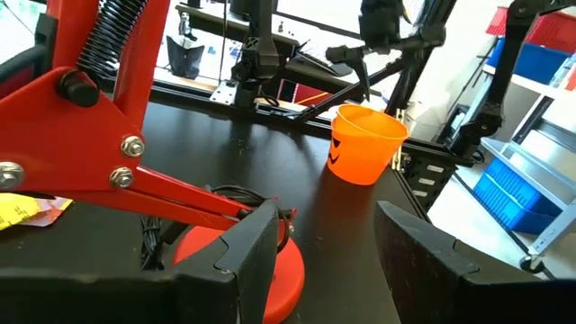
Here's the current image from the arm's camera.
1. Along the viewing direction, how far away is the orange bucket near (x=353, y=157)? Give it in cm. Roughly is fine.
54 centimetres.
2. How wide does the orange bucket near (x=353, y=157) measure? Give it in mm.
124 millimetres.
